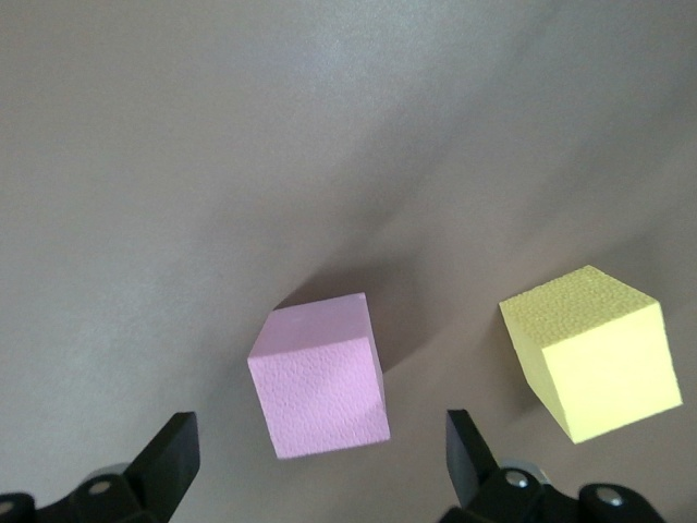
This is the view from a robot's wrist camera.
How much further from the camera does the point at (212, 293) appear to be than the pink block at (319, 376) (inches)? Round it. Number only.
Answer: 2
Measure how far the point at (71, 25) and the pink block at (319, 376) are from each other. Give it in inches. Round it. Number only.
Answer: 9
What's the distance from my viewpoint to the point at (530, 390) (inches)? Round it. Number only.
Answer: 11
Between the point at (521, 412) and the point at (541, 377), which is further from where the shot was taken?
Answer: point at (521, 412)
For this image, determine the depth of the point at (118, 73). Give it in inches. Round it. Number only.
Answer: 9
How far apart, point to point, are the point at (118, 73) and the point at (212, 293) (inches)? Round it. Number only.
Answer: 5
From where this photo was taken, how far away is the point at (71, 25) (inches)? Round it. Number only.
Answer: 8
